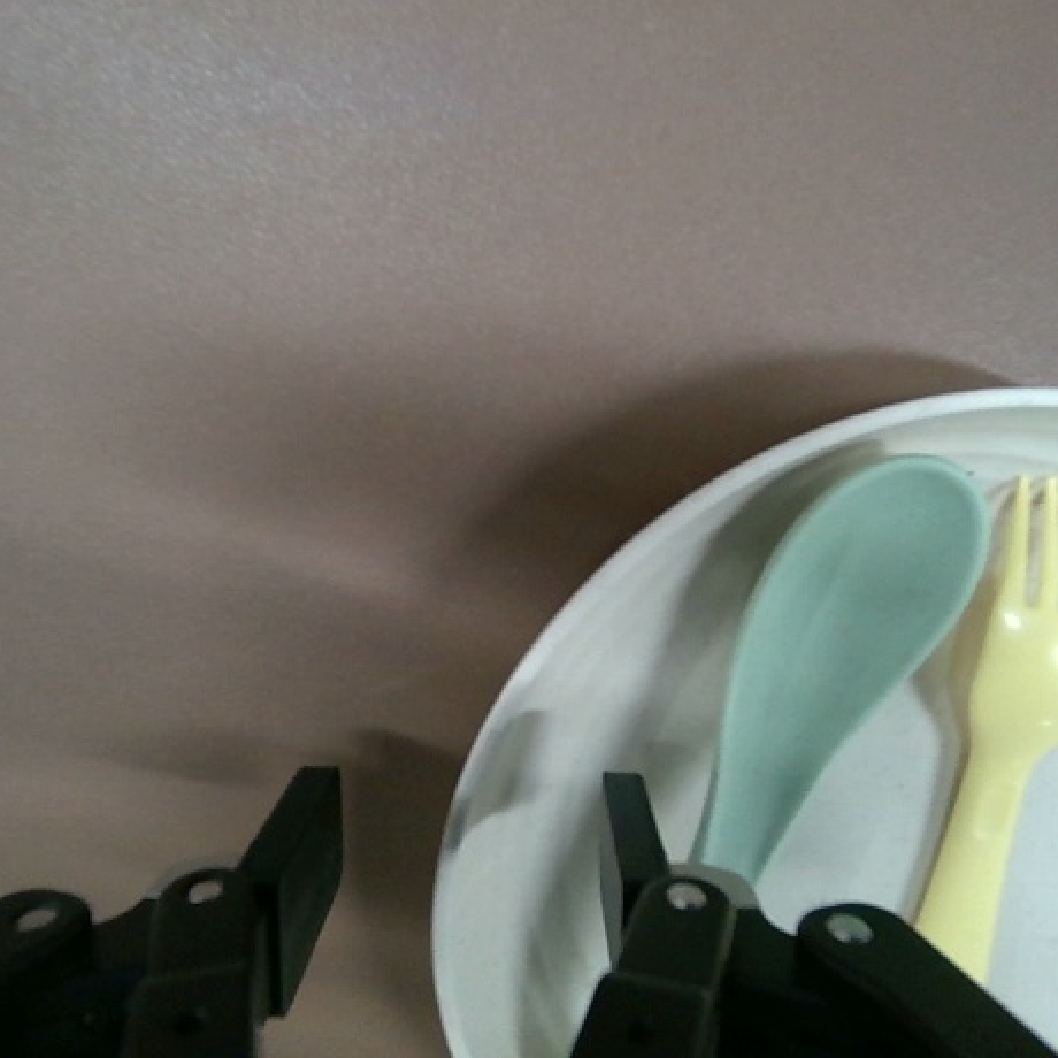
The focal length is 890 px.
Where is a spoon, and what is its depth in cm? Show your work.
Location: (868, 580)
Opposite edges: (710, 785), (955, 466)
Size in pixels = √((955 - 710)² + (785 - 466)²) = 402 px
Physical size ≈ 7.3 cm
Depth = focal length · physical size / size in pixels = 890 · 7.3 / 402 = 16.2 cm
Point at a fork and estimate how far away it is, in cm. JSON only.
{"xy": [1040, 679], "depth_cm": 17.3}
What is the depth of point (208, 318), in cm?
15.3
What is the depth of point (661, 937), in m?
0.107
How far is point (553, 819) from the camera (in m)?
0.176
